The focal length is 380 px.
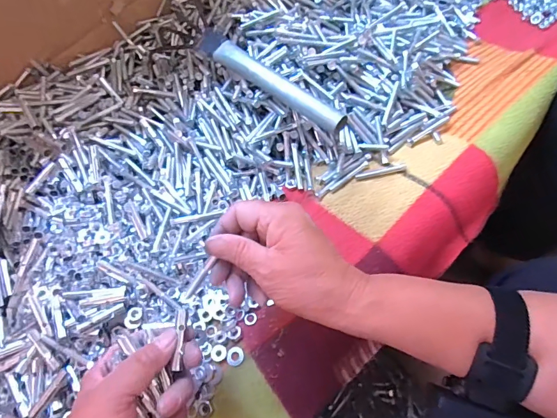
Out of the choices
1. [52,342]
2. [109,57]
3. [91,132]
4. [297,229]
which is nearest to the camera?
[297,229]

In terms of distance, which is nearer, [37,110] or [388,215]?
[388,215]

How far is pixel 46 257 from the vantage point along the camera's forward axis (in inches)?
15.82

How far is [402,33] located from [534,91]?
17.9 centimetres

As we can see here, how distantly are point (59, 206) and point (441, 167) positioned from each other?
0.425 meters

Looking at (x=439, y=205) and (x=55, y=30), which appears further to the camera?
(x=55, y=30)

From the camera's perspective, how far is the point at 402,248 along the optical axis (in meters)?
0.396

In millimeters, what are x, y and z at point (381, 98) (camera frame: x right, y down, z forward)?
(127, -136, 469)

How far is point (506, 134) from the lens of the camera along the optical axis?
458 mm

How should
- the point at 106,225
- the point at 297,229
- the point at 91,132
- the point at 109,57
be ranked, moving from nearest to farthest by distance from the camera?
the point at 297,229, the point at 106,225, the point at 91,132, the point at 109,57

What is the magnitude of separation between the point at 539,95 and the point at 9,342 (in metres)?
0.660

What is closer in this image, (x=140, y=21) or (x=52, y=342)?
(x=52, y=342)

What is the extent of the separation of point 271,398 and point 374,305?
0.493 ft

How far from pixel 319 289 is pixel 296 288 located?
0.64 inches

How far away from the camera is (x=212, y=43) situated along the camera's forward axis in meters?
0.477

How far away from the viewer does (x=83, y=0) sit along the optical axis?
0.492 m

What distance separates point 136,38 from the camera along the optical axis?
56.0 cm

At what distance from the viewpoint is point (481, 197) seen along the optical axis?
0.444 metres

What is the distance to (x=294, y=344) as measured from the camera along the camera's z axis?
0.356 metres

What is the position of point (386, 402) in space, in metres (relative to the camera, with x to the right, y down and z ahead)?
(0.152, 0.272, 0.536)

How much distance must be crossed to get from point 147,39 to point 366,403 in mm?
615

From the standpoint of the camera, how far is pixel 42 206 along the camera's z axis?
1.400 ft

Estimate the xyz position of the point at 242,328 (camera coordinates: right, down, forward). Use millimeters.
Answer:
(-35, 115, 369)
